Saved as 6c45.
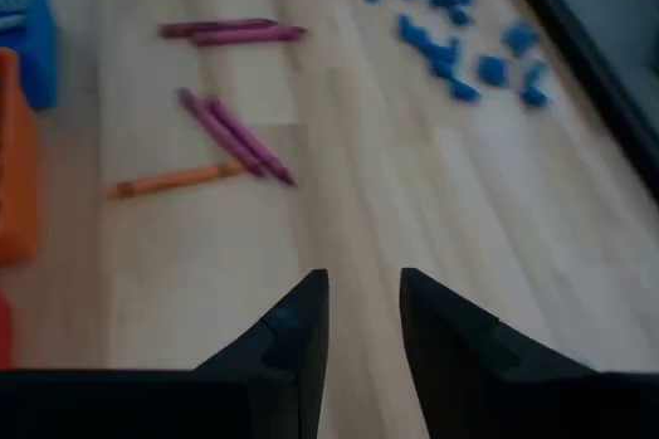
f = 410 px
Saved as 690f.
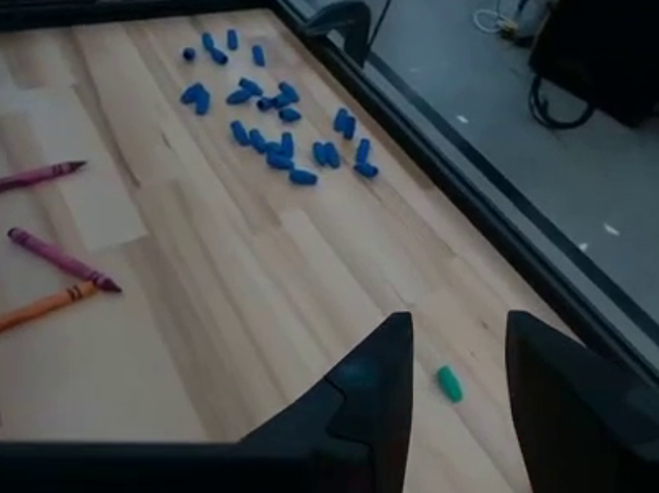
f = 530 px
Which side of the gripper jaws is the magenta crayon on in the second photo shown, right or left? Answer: left
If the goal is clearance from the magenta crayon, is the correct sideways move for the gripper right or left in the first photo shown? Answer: right
